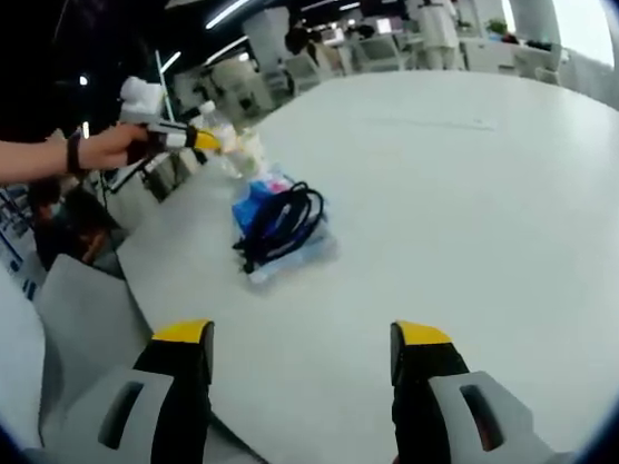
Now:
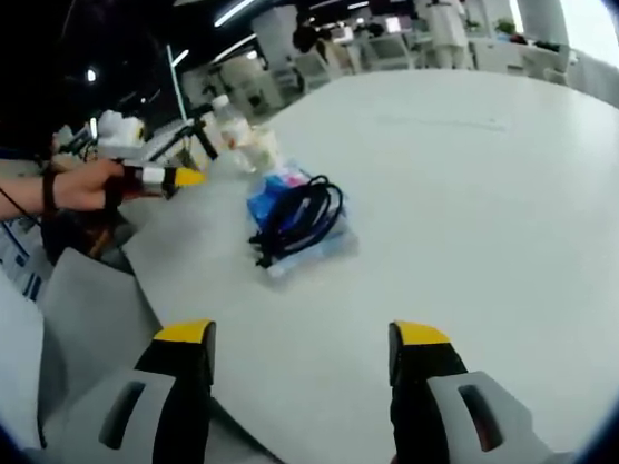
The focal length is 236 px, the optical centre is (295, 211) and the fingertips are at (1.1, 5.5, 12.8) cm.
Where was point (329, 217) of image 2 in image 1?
[309, 223]
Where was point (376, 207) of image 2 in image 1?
[358, 211]
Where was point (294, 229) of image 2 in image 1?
[276, 235]
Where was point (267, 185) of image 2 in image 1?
[252, 191]
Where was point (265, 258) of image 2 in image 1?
[248, 264]
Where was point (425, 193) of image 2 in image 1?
[408, 196]
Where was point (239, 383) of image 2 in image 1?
[228, 385]
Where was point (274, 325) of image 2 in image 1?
[257, 329]
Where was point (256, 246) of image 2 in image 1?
[240, 252]
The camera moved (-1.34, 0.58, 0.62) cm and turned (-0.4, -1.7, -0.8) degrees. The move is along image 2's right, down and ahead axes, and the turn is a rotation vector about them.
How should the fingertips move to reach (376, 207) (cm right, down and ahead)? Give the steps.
Same point in image 1: (358, 211)
Lens distortion: too large to triangulate
Depth by eye: about 28.6 cm
Right of the camera: about 10.3 cm
Down from the camera: about -0.5 cm
From the fingertips = (right, down, depth) - fingertips = (10.3, -0.5, 28.6) - (1.1, 5.5, 12.8) = (9.2, -6.0, 15.8) cm
Between the fingers? no
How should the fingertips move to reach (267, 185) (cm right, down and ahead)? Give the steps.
Same point in image 1: (252, 191)
Lens distortion: small
Without the rotation = (252, 191) rotated by (0.4, 1.7, 0.8) degrees = (259, 189)
Disparity in x = 259 - 267 = -8 px, too small to triangulate
Depth by eye: about 35.5 cm
Right of the camera = (x - centre x) * depth / focal length = (267 - 295) * 35.5 / 236 = -4.2 cm
Down from the camera = (y - centre y) * depth / focal length = (185 - 211) * 35.5 / 236 = -3.9 cm
From the fingertips = (right, down, depth) - fingertips = (-4.2, -3.9, 35.5) - (1.1, 5.5, 12.8) = (-5.3, -9.4, 22.7) cm
Between the fingers? no
